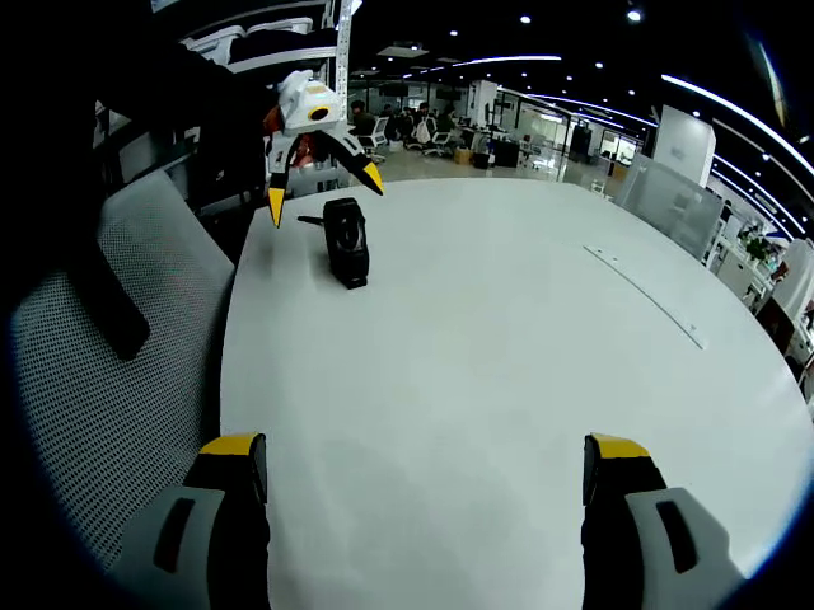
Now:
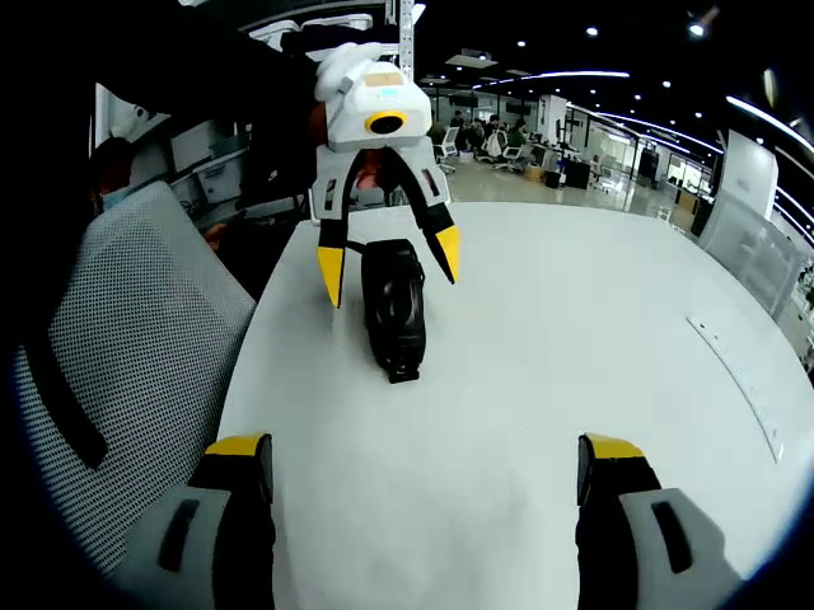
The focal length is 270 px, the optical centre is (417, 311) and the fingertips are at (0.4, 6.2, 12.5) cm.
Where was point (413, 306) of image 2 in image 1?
[360, 235]
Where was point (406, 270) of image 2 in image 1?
[353, 212]
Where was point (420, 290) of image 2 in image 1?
[363, 225]
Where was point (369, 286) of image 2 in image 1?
[330, 226]
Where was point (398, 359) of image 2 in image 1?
[353, 276]
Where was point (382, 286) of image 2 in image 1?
[340, 220]
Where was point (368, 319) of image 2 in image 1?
[330, 250]
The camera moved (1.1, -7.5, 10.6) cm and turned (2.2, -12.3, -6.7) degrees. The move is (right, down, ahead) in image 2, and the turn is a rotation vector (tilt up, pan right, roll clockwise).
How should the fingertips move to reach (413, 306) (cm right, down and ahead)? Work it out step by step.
In image 1: (360, 235)
Lens distortion: too large to triangulate
Depth ≈ 19.6 cm
Right of the camera = (x − centre x) × depth / focal length = (413 − 417) × 19.6 / 270 = -0.3 cm
Down from the camera = (y − centre y) × depth / focal length = (306 − 311) × 19.6 / 270 = -0.4 cm
From the fingertips = (right, down, depth) − fingertips = (-0.3, -0.4, 19.6) − (0.4, 6.2, 12.5) = (-0.7, -6.6, 7.1) cm
Between the fingers? no
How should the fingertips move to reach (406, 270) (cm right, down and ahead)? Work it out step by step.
In image 1: (353, 212)
Lens distortion: too large to triangulate
Depth ≈ 19.3 cm
Right of the camera = (x − centre x) × depth / focal length = (406 − 417) × 19.3 / 270 = -0.8 cm
Down from the camera = (y − centre y) × depth / focal length = (270 − 311) × 19.3 / 270 = -2.9 cm
From the fingertips = (right, down, depth) − fingertips = (-0.8, -2.9, 19.3) − (0.4, 6.2, 12.5) = (-1.2, -9.1, 6.8) cm
Between the fingers? no
